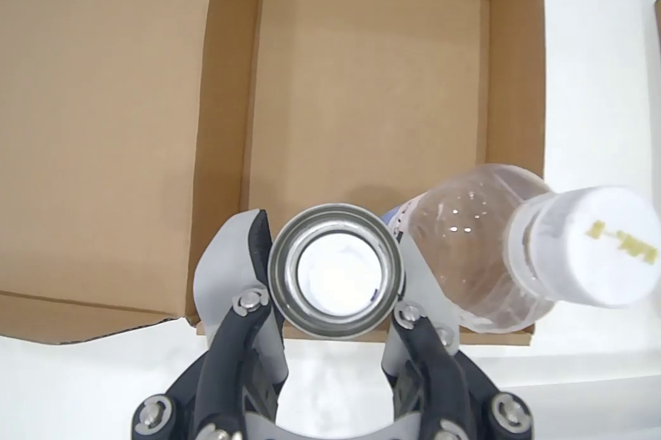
Which is closer to the camera if you compare the brown cardboard box located at [115, 34] and the metal can located at [335, 261]?
Answer:
the metal can
the metal can located at [335, 261], width
In cm, please. A rough figure will do. Spell it out.
Answer:
five centimetres
